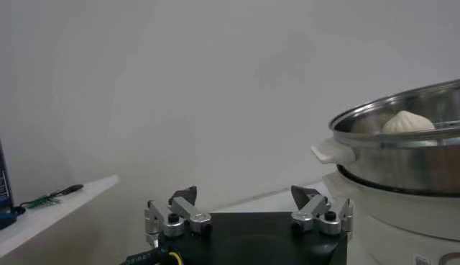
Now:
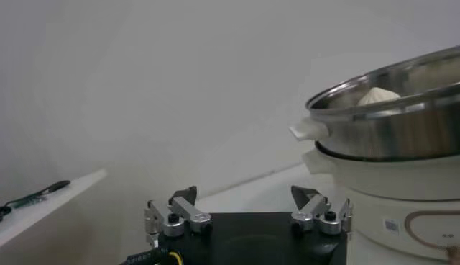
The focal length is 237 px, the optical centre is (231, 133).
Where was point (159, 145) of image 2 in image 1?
[173, 155]
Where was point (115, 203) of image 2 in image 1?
[125, 209]
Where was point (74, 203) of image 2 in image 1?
[85, 206]
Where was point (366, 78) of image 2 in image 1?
[394, 99]
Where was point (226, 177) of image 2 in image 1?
[238, 191]
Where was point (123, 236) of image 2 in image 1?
[130, 243]
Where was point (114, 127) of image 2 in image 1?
[130, 133]
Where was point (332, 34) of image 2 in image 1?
[356, 51]
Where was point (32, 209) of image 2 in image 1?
[45, 211]
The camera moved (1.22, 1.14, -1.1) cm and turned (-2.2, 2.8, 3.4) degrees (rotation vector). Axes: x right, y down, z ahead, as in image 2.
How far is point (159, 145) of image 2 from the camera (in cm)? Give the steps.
Match in image 1: (173, 155)
Lens distortion: small
Without the rotation = (173, 155) rotated by (2.2, -2.8, -3.4) degrees = (162, 150)
Shift in y = 150 - 145 = 5 px, too small to triangulate
Depth by eye ≈ 72.1 cm
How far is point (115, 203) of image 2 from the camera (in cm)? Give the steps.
Match in image 1: (125, 209)
Lens distortion: small
Without the rotation = (125, 209) rotated by (2.2, -2.8, -3.4) degrees = (117, 207)
Shift in y = 207 - 203 = 4 px, too small to triangulate
Depth by eye ≈ 76.4 cm
